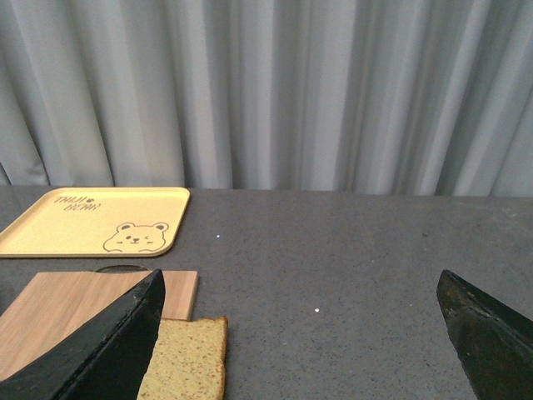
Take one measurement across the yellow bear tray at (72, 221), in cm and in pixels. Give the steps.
True size ~ 30.8 cm
Edge pixels: (13, 222), (180, 222)
Size in the image = 180 - 13 = 167 px
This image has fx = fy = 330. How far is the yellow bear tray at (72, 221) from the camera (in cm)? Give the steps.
Distance = focal length * true size / size in the image = 330 * 30.8 / 167 = 60.9 cm
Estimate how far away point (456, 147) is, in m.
0.708
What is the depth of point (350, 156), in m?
0.733
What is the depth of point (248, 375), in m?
0.361
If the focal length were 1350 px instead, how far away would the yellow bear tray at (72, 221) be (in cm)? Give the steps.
Distance = focal length * true size / size in the image = 1350 * 30.8 / 167 = 249.0 cm
